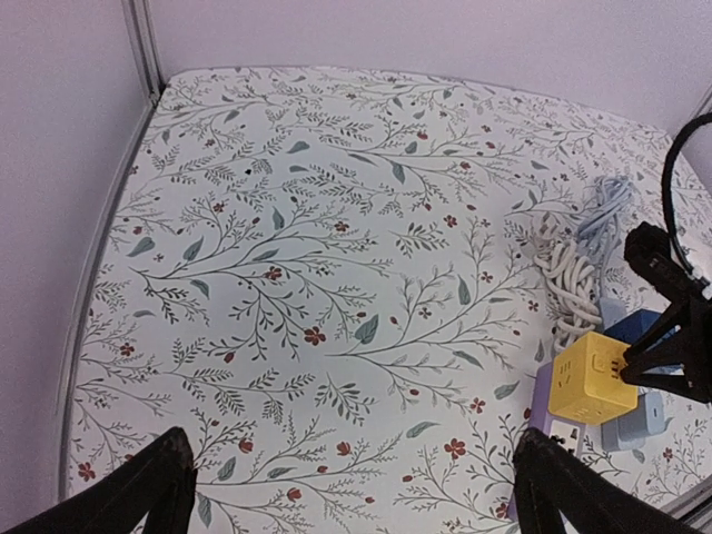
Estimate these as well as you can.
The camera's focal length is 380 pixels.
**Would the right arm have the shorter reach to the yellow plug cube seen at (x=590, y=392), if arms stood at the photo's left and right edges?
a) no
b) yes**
b

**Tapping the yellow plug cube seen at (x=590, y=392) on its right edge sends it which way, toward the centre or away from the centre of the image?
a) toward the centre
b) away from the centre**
a

